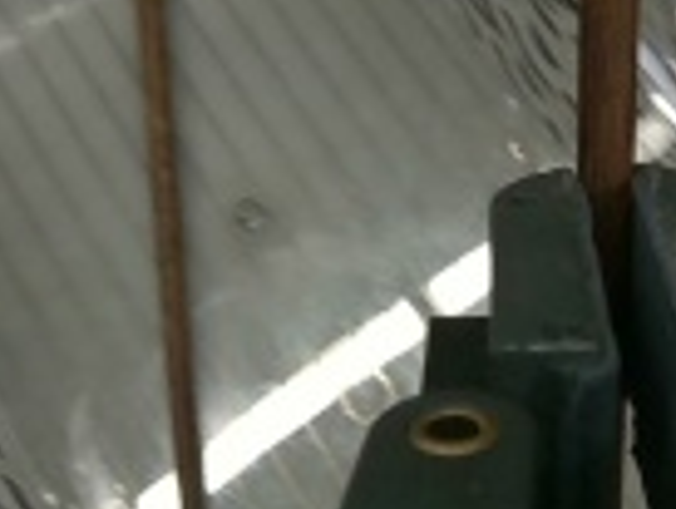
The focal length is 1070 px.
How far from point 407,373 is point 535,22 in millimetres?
88

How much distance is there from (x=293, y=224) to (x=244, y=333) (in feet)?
0.096

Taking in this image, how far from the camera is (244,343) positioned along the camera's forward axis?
26.7cm

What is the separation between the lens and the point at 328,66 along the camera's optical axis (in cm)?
28.4

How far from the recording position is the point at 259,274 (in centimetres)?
27.2

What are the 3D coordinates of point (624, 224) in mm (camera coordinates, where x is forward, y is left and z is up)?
(88, -24, 2)

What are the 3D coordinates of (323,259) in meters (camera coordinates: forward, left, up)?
(0.270, 0.002, -0.001)

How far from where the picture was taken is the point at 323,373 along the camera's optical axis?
0.262m

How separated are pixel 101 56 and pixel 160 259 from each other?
0.206 feet

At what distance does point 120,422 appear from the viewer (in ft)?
0.878

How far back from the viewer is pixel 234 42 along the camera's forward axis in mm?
290

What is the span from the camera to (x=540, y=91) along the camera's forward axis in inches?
10.07

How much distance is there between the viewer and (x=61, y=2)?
302 mm

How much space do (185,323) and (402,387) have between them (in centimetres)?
5.4

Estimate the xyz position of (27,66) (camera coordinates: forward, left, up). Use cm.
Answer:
(29.8, 8.0, 5.0)

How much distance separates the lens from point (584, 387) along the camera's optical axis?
0.234 ft
